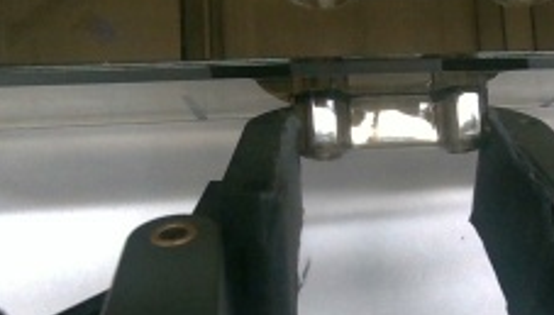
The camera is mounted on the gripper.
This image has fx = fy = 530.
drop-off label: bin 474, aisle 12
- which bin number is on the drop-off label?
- The label says bin 474.
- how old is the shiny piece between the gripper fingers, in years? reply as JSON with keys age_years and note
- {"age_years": null, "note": "can't tell the age from a photo"}
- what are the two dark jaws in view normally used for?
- They're normally used to grip and hold things so the robot can move them.
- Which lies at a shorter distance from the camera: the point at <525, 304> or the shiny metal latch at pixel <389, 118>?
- the point at <525, 304>
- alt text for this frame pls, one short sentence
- Two dark gripper fingers on either side of a shiny piece below a brown panel.
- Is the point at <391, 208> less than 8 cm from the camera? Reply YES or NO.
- NO
